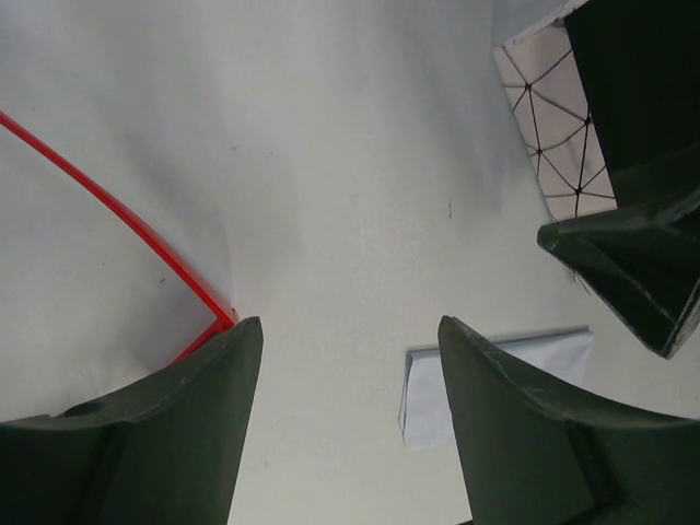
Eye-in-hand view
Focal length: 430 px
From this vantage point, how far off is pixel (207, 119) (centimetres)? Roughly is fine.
The range from the camera to pixel (207, 119) is 19 cm.

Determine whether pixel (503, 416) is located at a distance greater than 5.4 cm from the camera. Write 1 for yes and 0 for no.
1

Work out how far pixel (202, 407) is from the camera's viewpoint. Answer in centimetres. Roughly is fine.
Pixel (202, 407) sits 9 cm from the camera.

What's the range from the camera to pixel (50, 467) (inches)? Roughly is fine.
Seen from the camera, pixel (50, 467) lies at a depth of 2 in.

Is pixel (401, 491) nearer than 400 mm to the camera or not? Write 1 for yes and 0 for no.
1

